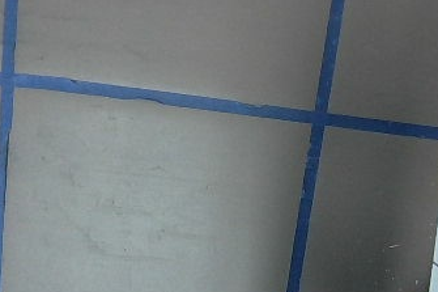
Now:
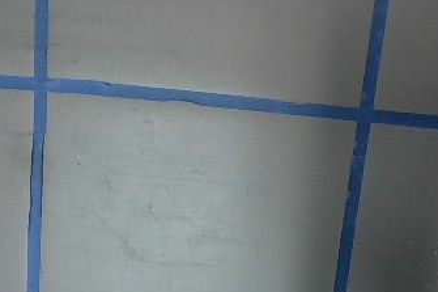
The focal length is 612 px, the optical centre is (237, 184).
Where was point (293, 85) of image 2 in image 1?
[252, 88]
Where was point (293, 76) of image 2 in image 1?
[253, 79]
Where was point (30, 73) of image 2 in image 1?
out of view
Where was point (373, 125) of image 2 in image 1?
[326, 127]
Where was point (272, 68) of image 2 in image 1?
[233, 71]
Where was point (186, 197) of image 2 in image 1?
[147, 192]
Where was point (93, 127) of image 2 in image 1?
[58, 123]
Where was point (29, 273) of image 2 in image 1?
out of view
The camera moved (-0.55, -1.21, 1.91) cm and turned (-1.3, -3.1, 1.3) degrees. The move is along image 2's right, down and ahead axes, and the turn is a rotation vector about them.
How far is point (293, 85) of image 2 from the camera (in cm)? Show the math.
Same point in image 1: (252, 88)
Lens distortion: small
Without the rotation = (252, 88) rotated by (1.3, 3.1, -1.3) degrees = (283, 73)
Parallax in y = 73 - 85 = -12 px
Pixels from centre = 73 - 184 = -111 px
Depth = (focal length × move down - pixels from centre × move ahead) / parallax = (612 × (-1.21) - (-111) × 1.91) / (-12) = (-740.52 - (-212.01)) / (-12) = -528.51 / (-12) = 44.0 cm
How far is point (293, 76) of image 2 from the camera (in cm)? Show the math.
Same point in image 1: (253, 79)
Lens distortion: small
Without the rotation = (253, 79) rotated by (1.3, 3.1, -1.3) degrees = (284, 64)
Parallax in y = 64 - 76 = -12 px
Pixels from centre = 64 - 184 = -120 px
Depth = (focal length × move down - pixels from centre × move ahead) / parallax = (612 × (-1.21) - (-120) × 1.91) / (-12) = (-740.52 - (-229.2)) / (-12) = -511.32 / (-12) = 42.6 cm
